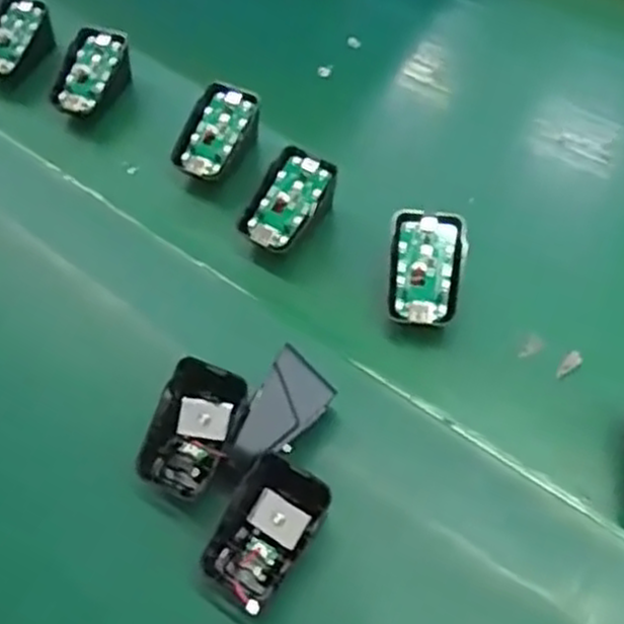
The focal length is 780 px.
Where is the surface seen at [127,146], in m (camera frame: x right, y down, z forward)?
(-0.139, -0.125, 0.581)

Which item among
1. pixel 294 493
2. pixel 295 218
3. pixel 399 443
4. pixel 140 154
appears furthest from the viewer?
pixel 140 154

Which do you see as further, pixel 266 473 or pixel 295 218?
pixel 295 218

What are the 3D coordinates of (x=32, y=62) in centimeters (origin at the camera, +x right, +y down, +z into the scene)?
(-22.4, -20.1, 61.6)

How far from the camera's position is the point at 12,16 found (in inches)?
23.96

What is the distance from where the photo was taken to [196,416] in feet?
1.394

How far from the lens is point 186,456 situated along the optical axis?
1.378 feet

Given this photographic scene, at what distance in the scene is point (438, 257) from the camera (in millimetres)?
471

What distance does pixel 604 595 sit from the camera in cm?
38.7

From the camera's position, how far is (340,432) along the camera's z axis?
1.423 feet

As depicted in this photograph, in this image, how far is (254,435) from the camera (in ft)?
1.308

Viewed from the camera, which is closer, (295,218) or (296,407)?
(296,407)

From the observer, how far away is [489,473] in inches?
16.56

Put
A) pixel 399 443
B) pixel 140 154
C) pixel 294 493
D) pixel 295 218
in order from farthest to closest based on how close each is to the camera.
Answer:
pixel 140 154, pixel 295 218, pixel 399 443, pixel 294 493

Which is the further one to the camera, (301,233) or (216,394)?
(301,233)

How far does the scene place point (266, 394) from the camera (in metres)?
0.399

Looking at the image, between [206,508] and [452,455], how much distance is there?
0.444 ft

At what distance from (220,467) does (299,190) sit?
0.619 feet

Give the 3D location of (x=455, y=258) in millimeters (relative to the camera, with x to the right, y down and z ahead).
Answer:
(86, -32, 467)

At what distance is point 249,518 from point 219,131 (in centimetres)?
27.2

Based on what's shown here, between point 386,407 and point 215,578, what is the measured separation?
0.133 meters

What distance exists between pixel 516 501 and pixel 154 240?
28.6 cm

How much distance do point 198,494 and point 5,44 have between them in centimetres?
40.5
